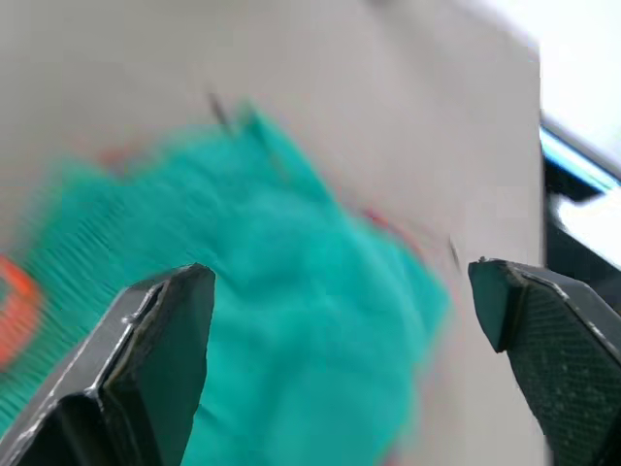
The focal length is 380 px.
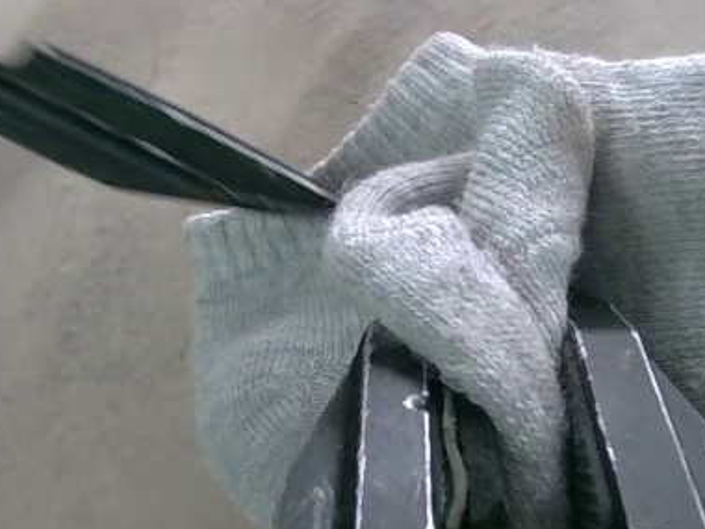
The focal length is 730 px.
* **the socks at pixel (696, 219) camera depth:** 8.9 centimeters.
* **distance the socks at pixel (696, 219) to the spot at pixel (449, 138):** 3.5 centimeters.
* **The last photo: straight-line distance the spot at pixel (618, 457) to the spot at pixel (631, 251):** 4.0 centimeters.
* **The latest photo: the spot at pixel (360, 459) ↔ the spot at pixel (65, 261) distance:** 14.0 centimeters.
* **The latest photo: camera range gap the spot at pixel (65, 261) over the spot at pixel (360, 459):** 12.0 centimeters.
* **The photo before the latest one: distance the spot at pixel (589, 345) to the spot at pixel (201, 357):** 7.9 centimeters.
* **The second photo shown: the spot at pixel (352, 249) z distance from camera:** 7.9 centimeters.
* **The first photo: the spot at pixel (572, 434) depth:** 6.7 centimeters.
